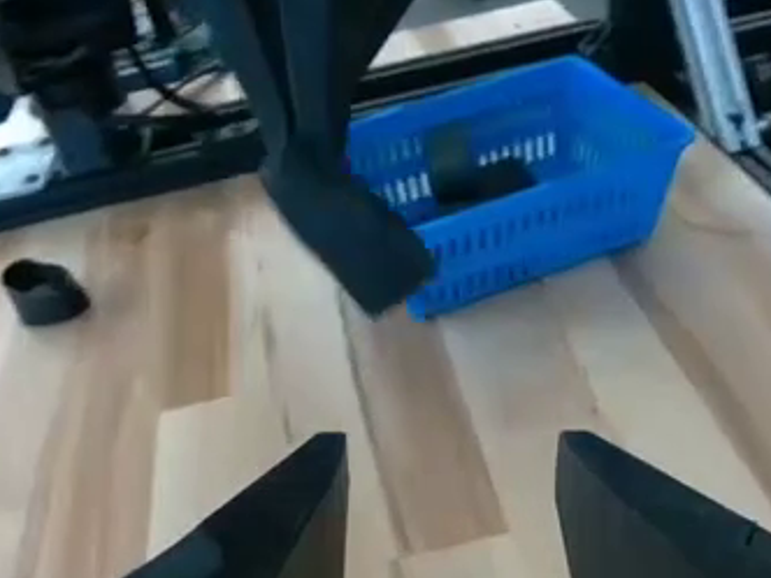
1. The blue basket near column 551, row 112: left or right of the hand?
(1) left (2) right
(2)
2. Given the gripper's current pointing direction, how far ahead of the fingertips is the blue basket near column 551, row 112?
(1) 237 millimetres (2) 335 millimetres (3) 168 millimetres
(2)
